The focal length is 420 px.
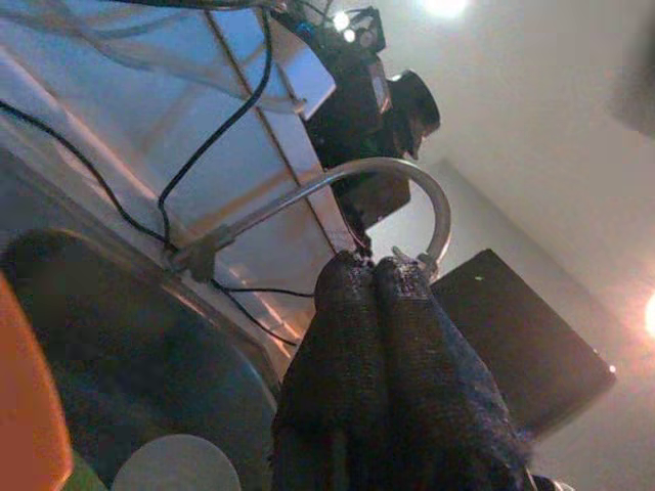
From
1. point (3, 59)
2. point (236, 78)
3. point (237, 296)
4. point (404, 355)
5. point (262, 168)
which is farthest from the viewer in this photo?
point (237, 296)

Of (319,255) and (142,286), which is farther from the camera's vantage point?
(319,255)

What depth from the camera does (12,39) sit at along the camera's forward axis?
32.6 centimetres

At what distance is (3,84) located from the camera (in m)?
0.342

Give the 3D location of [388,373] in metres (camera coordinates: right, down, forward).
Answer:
(0.009, 0.019, 0.063)

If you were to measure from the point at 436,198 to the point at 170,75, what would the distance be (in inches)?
11.72

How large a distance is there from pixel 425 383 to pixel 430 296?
0.074ft

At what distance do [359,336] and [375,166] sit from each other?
405mm

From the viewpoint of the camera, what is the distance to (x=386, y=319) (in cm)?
7.1

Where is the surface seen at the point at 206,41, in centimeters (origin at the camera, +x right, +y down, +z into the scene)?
(-11.3, -18.8, 37.3)

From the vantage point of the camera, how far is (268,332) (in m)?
0.730

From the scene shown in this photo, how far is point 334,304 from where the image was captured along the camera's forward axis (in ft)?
0.242

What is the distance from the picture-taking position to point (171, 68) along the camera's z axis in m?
0.382

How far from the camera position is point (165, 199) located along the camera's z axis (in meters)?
0.498

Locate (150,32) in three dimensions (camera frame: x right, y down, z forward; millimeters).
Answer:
(-153, -185, 351)

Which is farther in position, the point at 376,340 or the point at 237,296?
the point at 237,296

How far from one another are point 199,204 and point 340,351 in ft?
1.620

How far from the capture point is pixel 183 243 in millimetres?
547

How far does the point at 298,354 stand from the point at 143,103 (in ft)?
1.332

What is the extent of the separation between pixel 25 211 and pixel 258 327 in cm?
43.2

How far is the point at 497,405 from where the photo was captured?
0.062 meters

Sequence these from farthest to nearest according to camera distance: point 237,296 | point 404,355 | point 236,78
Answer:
point 237,296 > point 236,78 > point 404,355

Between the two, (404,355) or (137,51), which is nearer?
(404,355)
